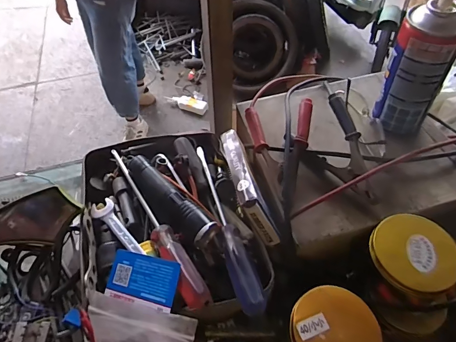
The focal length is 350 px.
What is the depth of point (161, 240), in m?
0.388
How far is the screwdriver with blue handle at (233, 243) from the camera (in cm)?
40.3
